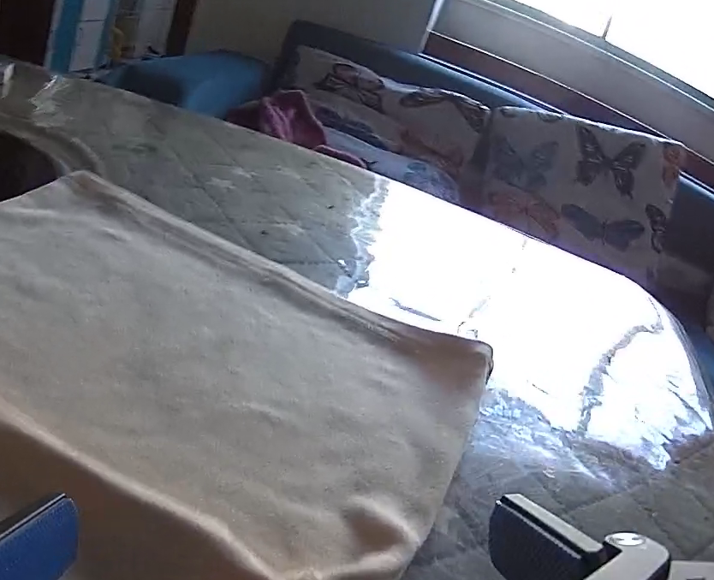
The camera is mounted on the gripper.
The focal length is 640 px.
The range from the camera to the point at (x=223, y=239) is 0.40 metres.
In camera coordinates, the point at (x=586, y=52) has a depth of 2.40 metres.
Of the point at (x=684, y=514) and the point at (x=479, y=184), the lower depth value goes to the point at (x=684, y=514).
